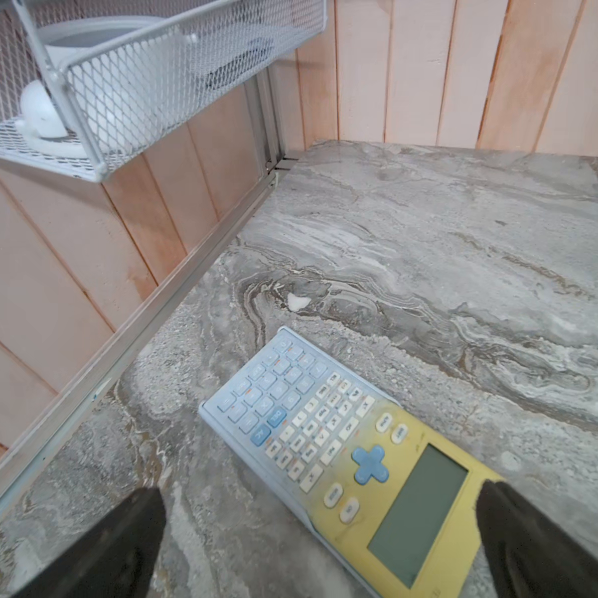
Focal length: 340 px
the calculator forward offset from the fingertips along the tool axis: 6.5 cm
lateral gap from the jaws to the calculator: 1.5 cm right
